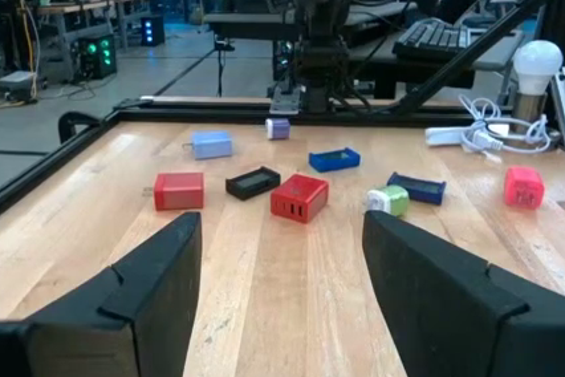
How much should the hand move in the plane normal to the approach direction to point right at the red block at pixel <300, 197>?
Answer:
In the gripper frame, pointing the fingers straight at the red block at pixel <300, 197> calls for a shift of 52 mm right and 149 mm down.
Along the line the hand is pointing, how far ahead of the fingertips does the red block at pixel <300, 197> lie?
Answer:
The red block at pixel <300, 197> is 320 mm ahead.
